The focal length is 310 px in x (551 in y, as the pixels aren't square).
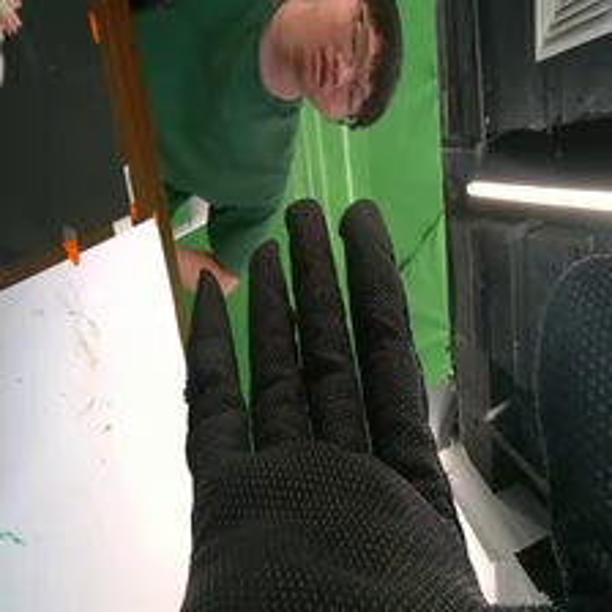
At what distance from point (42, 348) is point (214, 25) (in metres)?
0.61

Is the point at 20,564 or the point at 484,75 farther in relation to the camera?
the point at 484,75

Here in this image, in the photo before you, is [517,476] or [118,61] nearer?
[118,61]

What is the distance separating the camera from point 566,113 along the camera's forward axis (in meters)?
1.87

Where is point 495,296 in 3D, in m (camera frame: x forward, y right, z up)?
(2.691, 1.639, 0.037)

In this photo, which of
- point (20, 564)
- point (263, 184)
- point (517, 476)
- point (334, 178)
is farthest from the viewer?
point (517, 476)

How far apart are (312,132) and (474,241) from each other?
213.0 centimetres

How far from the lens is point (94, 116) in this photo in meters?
0.29

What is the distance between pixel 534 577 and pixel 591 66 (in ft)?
7.42

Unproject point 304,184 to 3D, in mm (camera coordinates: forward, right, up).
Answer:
(1374, -20, 299)

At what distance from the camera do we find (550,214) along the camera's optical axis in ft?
6.98

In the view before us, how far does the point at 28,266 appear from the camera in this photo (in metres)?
0.19

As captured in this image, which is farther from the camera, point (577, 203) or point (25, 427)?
point (577, 203)

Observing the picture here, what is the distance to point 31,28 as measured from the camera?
0.23m

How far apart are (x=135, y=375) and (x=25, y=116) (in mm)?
148

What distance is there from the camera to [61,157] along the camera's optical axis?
23.8cm

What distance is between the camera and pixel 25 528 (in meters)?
0.17

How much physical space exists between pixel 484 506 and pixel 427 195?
2.69 metres

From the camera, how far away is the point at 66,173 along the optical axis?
0.24m

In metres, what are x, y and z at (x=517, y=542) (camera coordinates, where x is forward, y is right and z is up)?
(2.868, 1.957, -1.259)

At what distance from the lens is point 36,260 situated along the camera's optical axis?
0.653 feet

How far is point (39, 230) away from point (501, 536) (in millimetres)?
3689

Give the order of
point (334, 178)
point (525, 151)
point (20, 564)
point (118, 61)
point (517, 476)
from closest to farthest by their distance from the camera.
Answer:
1. point (20, 564)
2. point (118, 61)
3. point (334, 178)
4. point (525, 151)
5. point (517, 476)
